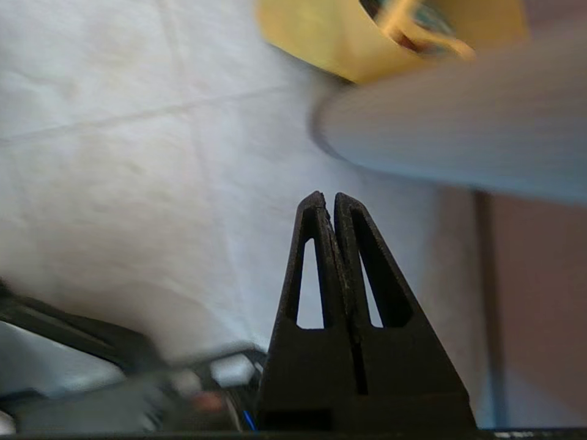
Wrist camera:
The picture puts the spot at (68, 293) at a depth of 712 mm.
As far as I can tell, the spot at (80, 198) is 688 mm from the camera.
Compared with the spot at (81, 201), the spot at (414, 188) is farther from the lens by 156 mm.
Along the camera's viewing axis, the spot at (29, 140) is 652 mm out.
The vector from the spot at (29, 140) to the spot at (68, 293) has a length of 273 mm.
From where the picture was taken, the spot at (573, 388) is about 719 mm away.
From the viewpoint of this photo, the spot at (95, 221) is 701 mm away.
